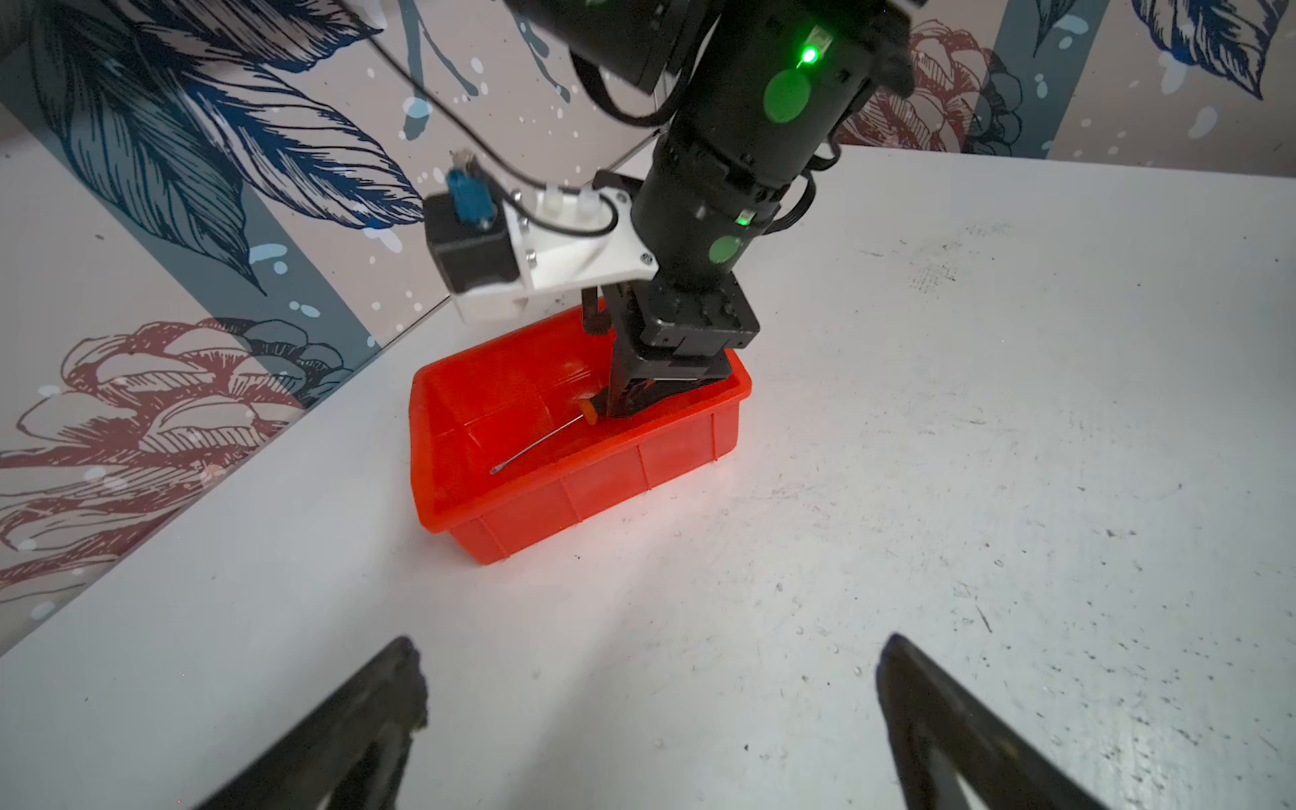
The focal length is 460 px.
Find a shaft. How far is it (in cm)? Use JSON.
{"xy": [545, 437], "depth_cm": 33.2}
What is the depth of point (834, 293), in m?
0.395
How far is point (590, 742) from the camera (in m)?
0.214
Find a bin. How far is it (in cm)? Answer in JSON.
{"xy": [582, 491], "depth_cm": 27.3}
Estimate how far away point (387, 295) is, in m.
0.479
